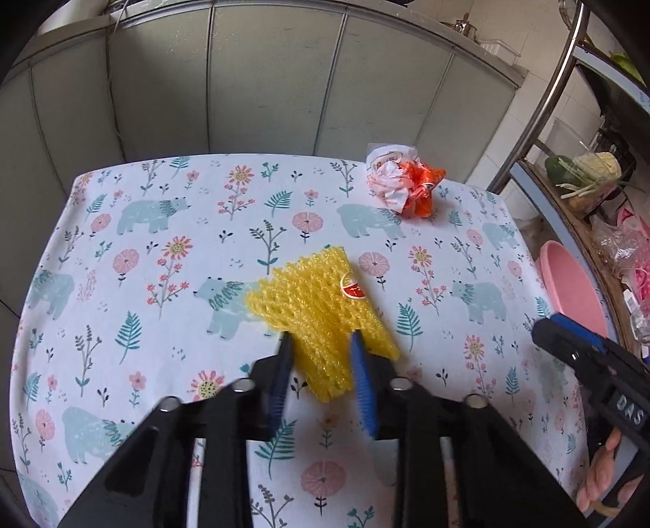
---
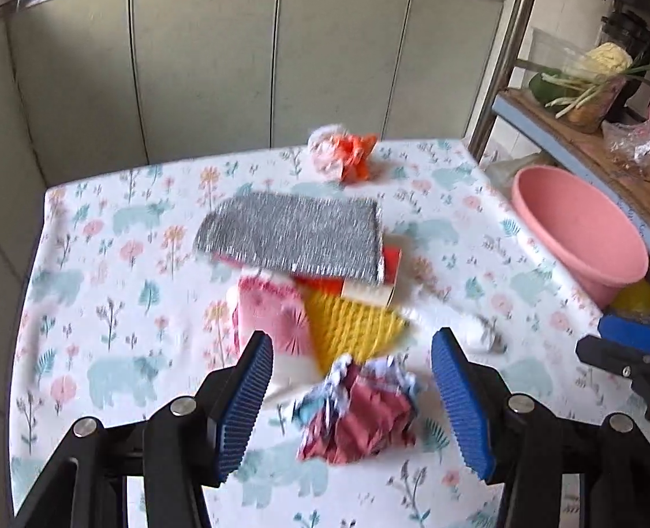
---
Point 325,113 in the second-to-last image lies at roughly 0.742m from the camera.
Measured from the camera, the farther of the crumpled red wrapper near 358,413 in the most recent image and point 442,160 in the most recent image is point 442,160 in the most recent image.
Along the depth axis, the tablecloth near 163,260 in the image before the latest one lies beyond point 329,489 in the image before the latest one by 0.051m.
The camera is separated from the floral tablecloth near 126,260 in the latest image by 0.275m.
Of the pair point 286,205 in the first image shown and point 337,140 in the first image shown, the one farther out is point 337,140 in the first image shown.
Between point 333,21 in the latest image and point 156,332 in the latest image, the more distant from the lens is point 333,21 in the latest image.
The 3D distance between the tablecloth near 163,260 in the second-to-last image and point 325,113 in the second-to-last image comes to 0.828m.
